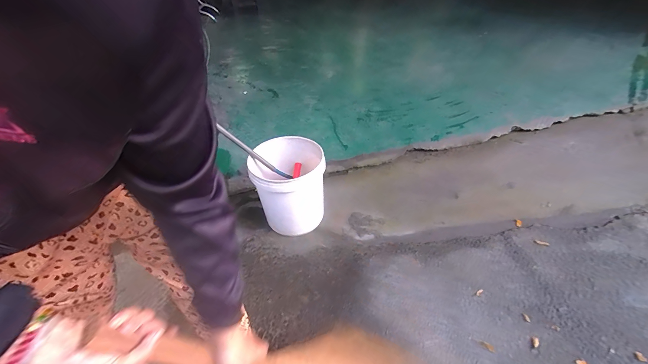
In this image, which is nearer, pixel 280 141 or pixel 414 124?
pixel 280 141

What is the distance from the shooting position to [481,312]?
3.316 feet

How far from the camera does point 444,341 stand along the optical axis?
37.38 inches

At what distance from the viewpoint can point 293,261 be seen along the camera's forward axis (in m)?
1.234

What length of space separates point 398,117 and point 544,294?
123.0cm

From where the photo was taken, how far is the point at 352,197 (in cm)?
144.6

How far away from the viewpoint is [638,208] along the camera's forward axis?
4.368 ft

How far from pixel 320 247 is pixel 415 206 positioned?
1.665 feet

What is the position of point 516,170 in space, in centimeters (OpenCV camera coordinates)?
(105.9, -6.5, 159.3)

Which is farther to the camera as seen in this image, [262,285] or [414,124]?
[414,124]

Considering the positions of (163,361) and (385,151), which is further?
(385,151)

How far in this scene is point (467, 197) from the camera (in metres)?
1.444

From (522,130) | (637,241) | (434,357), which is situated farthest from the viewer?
(522,130)

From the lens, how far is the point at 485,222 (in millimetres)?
1311

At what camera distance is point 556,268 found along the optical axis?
3.654 feet

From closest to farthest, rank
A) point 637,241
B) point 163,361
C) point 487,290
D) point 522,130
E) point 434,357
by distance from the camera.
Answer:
point 163,361 → point 434,357 → point 487,290 → point 637,241 → point 522,130

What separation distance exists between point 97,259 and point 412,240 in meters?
1.087

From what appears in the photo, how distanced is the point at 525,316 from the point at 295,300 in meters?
0.802

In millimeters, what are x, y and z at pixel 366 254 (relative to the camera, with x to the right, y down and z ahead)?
(179, 305, 1236)

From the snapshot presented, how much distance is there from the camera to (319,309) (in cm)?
106.9

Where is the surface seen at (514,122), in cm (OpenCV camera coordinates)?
(122.9, -38.4, 186.8)

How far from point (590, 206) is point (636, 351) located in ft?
2.215

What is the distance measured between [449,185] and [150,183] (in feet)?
4.910
